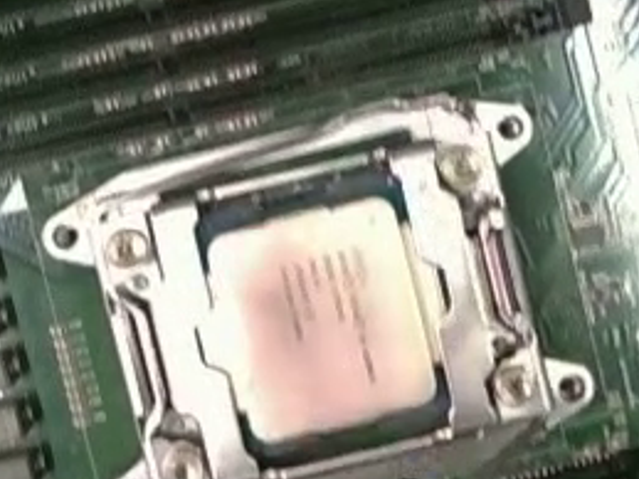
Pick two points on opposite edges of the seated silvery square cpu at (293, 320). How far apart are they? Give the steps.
Physical size ≈ 8.3 cm
Endpoints: (122, 361), (516, 269)
Size in pixels = √((516 − 122)² + (361 − 269)²) = 405 px
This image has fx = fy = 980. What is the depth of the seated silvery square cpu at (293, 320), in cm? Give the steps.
Depth = focal length × physical size ÷ size in pixels = 980 × 8.3 ÷ 405 = 20.1 cm
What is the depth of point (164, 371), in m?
0.199
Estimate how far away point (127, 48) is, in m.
0.202
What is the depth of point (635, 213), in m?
0.208
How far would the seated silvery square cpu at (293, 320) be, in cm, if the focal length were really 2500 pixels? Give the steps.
Depth = focal length × physical size ÷ size in pixels = 2500 × 8.3 ÷ 405 = 51.2 cm
